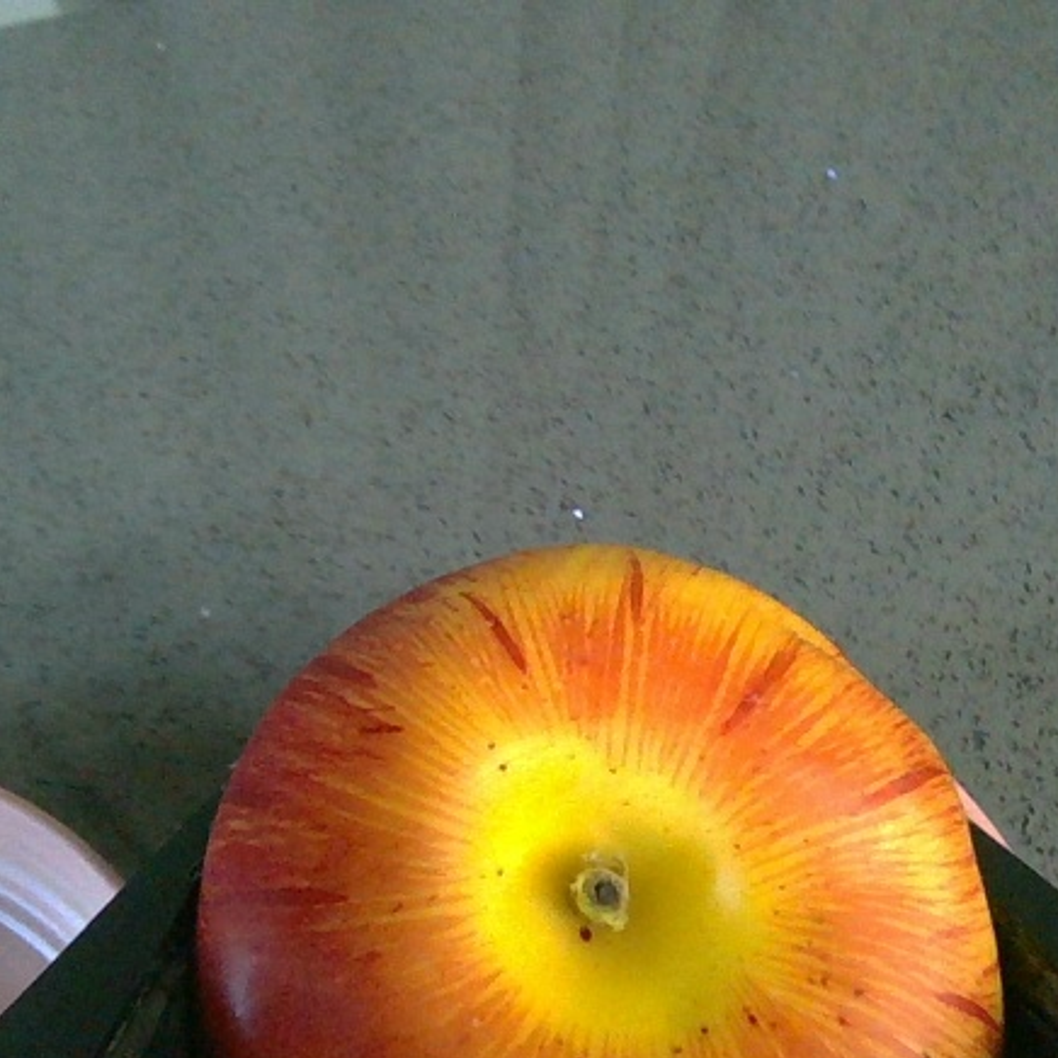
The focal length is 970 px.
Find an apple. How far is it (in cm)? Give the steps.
Position in the image: (590, 872)
Edges: (207, 855), (971, 855)
Apparent size = 971 − 207 = 764 px
Real size ≈ 5.8 cm
Depth = focal length × real size / apparent size = 970 × 5.8 / 764 = 7.4 cm
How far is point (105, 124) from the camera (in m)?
0.365
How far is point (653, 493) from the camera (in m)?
0.275
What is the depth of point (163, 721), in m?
0.235
